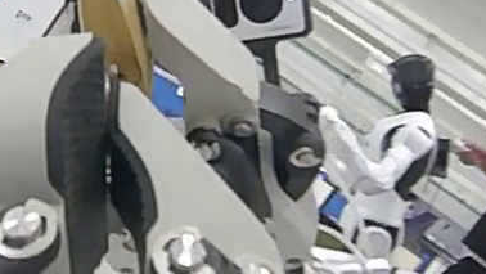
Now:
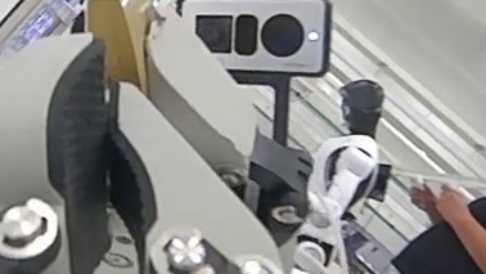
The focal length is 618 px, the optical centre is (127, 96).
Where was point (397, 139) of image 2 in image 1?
[458, 111]
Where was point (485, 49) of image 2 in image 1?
out of view
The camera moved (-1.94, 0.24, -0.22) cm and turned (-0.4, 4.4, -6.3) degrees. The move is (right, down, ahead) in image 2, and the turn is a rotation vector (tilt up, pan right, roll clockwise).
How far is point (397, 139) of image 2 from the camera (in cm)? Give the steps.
In image 1: (458, 111)
Lens distortion: too large to triangulate
Estimated depth ~ 748.9 cm
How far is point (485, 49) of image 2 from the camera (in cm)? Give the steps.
In image 1: out of view, so can't triangulate
Estimated depth ~ 736.0 cm
